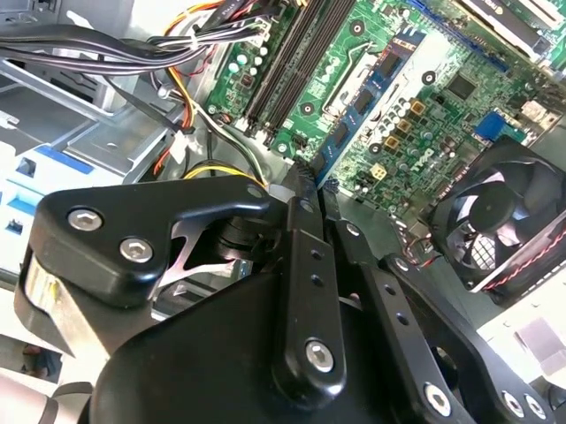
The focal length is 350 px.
> What depth would a depth sensor at the camera report for the black fan at (504, 213)? Reply in plain English.
From the lens, the black fan at (504, 213) is about 0.237 meters away.
> Please tell me the depth of the spot at pixel (425, 292) as seen from the camera. Reply in plain English.
The distance between the camera and the spot at pixel (425, 292) comes out to 0.109 meters.
> Does the spot at pixel (375, 142) lie beyond 0.2 meters of the camera? Yes or no?
yes
> Out of the spot at pixel (466, 136) and the spot at pixel (561, 238), which is closer in? Reply in plain English.
Depth-wise, of the spot at pixel (466, 136) and the spot at pixel (561, 238), the nearer is the spot at pixel (561, 238).
> Find out if the spot at pixel (531, 78) is farther than 0.19 meters from the camera
Yes or no?
yes
